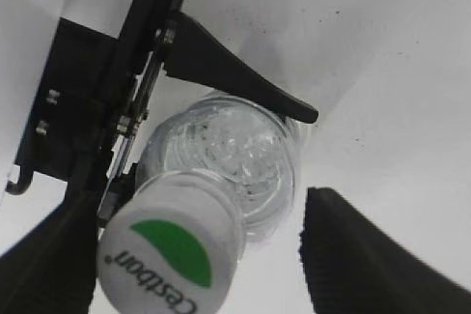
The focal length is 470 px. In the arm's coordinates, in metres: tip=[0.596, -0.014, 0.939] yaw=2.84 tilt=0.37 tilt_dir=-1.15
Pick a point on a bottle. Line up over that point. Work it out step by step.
Bottle: at (170, 276)
Spot straight below the gripper: (201, 225)
Error right in the picture ≈ -0.001 m
Error up in the picture ≈ -0.001 m
Picture right, in the arm's axes = (cos(yaw), sin(yaw)) = (cos(2.84), sin(2.84)) = (-0.955, 0.297)
Picture up, in the arm's axes = (-sin(yaw), cos(yaw)) = (-0.297, -0.955)
Move = error right × picture right + error up × picture up = -0.001 × (-0.955, 0.297) + (-0.001) × (-0.297, -0.955) = (0.001, 0.001) m
Goal = tip + move = (0.596, -0.014) + (0.001, 0.001) = (0.597, -0.013) m
Distance to move = √(0.001² + 0.001²) = 0.001 m
Lined up already (within 0.02 m)? 0.001 < 0.02, so yes
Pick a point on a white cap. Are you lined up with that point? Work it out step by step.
White cap: at (170, 249)
Spot straight below the gripper: (201, 225)
Error right in the picture ≈ -0.001 m
Error up in the picture ≈ 0.005 m, ignoring height (the point only appears below the landing spot because of the viewpoint)
Picture right, in the arm's axes = (cos(yaw), sin(yaw)) = (cos(2.84), sin(2.84)) = (-0.955, 0.297)
Picture up, in the arm's axes = (-sin(yaw), cos(yaw)) = (-0.297, -0.955)
Move = error right × picture right + error up × picture up = -0.001 × (-0.955, 0.297) + 0.005 × (-0.297, -0.955) = (-0.001, -0.005) m
Goal = tip + move = (0.596, -0.014) + (-0.001, -0.005) = (0.595, -0.019) m
Distance to move = √((-0.001)² + (-0.005)²) = 0.005 m
Lined up (within 0.02 m)? 0.005 < 0.02, so yes
